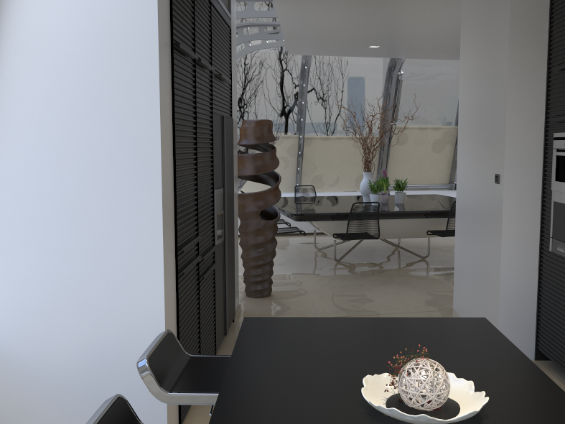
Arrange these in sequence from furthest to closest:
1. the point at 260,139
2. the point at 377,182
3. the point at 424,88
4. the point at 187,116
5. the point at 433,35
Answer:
the point at 424,88 → the point at 377,182 → the point at 433,35 → the point at 260,139 → the point at 187,116

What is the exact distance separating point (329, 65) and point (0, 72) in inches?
322

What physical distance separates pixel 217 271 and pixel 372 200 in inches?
168

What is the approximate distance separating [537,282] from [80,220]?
10.6 ft

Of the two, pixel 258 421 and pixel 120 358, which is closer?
pixel 258 421

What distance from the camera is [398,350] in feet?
7.27

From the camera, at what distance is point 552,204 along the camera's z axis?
4.31m

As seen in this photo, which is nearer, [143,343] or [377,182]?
[143,343]

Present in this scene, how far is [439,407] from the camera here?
1.72 m

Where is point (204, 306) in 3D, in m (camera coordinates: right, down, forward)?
(-0.51, 0.62, 4.21)

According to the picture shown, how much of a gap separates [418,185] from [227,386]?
1038cm

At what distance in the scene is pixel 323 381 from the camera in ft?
6.31

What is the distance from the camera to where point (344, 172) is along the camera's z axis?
11548 mm

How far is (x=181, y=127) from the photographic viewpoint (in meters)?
3.53

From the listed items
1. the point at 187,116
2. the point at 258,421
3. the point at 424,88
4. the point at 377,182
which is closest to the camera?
the point at 258,421

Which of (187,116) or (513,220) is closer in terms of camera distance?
(187,116)

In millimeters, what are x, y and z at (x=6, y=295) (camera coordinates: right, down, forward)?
(-1358, 412, 3174)

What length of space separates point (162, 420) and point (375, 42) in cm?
626

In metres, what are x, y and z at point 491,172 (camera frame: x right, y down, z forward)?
(1.59, -0.30, 4.82)

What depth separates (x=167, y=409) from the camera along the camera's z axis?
10.5 ft

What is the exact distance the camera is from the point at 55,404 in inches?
127

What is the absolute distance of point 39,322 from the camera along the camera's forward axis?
3.18m

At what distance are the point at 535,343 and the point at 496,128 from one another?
1.60 m
